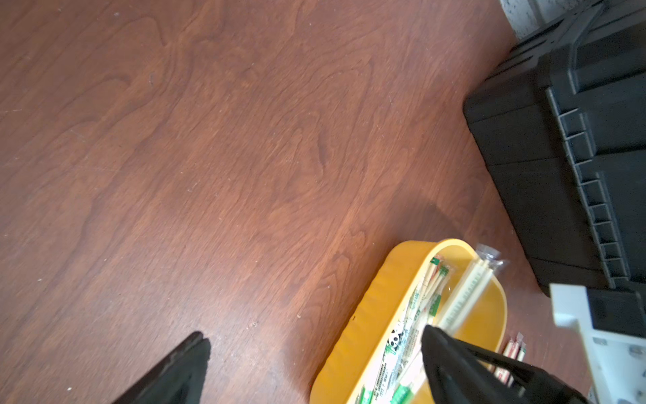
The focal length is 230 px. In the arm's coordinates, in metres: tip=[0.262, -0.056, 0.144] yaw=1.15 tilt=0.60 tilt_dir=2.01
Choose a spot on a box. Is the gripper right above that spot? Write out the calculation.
Box: pixel (384, 280)
Spot straight below the gripper: (263, 258)
Gap right in the picture ≈ 0.123 m
Gap up in the picture ≈ -0.030 m
Picture right, in the arm's axes = (cos(yaw), sin(yaw)) = (cos(1.15), sin(1.15)) = (0.408, 0.913)
Picture up, in the arm's axes = (-sin(yaw), cos(yaw)) = (-0.913, 0.408)
Move = gap right * picture right + gap up * picture up = 0.123 * (0.408, 0.913) + (-0.030) * (-0.913, 0.408) = (0.078, 0.100) m
Target = tip + move = (0.262, -0.056) + (0.078, 0.100) = (0.340, 0.044) m
Distance to move = sqrt(0.078^2 + 0.100^2) = 0.127 m
Lined up (within 0.02 m)? 0.127 >= 0.02, so no
